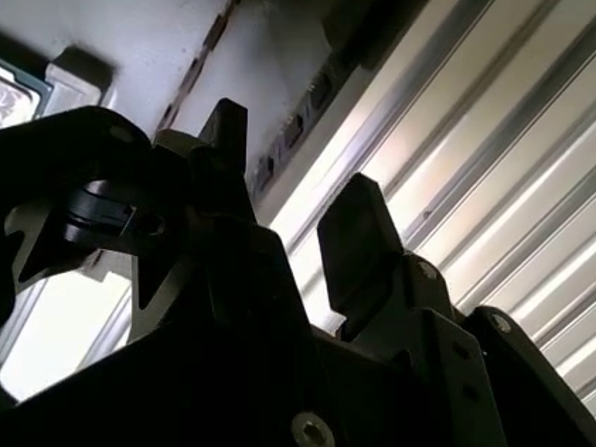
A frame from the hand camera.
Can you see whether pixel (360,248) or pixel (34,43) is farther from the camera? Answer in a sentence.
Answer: Looking at pixel (360,248) and pixel (34,43), the one further back is pixel (34,43).
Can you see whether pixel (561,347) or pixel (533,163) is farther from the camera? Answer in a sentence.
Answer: Looking at pixel (561,347) and pixel (533,163), the one further back is pixel (561,347).
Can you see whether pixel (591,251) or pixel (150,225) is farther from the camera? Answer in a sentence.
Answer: Looking at pixel (591,251) and pixel (150,225), the one further back is pixel (591,251).
